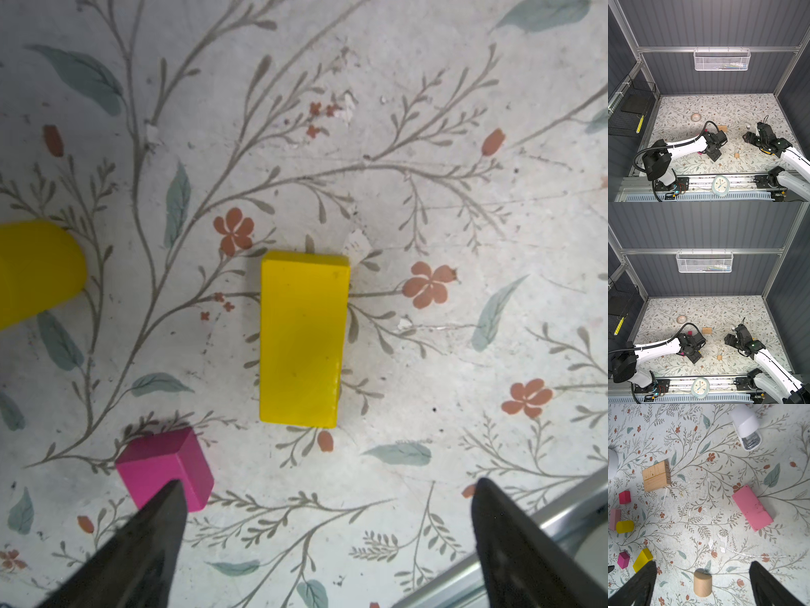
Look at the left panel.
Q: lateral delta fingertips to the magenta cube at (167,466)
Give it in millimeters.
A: That's 65 mm to the left.
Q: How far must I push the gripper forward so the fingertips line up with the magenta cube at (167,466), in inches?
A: The magenta cube at (167,466) is 1.5 in ahead.
